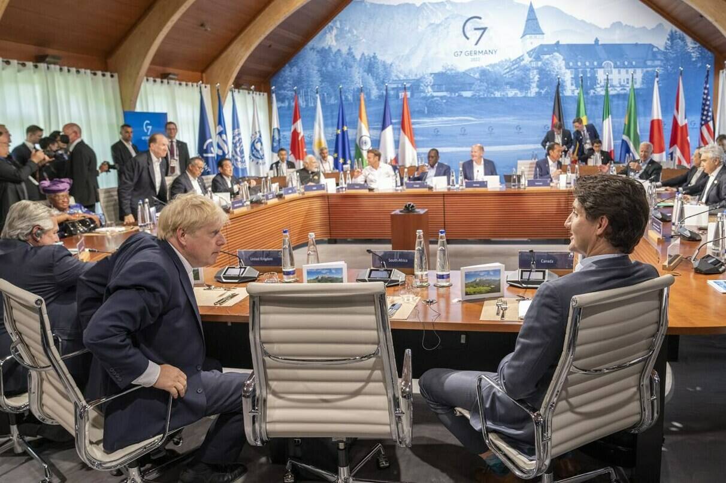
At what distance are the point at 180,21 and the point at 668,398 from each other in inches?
319

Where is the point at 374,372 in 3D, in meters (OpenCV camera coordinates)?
(0.04, 0.39, 1.84)

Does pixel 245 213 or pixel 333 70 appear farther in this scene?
pixel 333 70

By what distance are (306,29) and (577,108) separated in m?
5.21

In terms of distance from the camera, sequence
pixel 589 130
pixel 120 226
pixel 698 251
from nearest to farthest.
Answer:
pixel 698 251 → pixel 120 226 → pixel 589 130

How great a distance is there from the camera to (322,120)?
1199 centimetres

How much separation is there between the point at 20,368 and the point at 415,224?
13.5 feet

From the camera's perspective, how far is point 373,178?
771cm

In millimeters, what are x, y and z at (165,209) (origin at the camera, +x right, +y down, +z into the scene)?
(-680, -109, 2105)

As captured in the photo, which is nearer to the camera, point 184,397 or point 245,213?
point 184,397

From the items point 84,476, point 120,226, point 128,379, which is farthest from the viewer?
point 120,226

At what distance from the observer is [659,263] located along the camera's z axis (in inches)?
124

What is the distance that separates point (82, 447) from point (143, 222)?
305 cm

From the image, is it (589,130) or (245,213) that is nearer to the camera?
(245,213)

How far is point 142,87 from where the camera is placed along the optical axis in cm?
913

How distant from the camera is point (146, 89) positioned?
923cm

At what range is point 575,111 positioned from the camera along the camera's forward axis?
1095 centimetres

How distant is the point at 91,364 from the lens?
2217 mm

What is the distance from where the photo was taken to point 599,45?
423 inches

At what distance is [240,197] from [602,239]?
493cm

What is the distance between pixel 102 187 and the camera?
27.6 ft

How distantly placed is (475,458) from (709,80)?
10.5 metres

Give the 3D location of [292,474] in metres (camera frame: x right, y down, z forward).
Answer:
(-0.27, 0.90, 2.36)
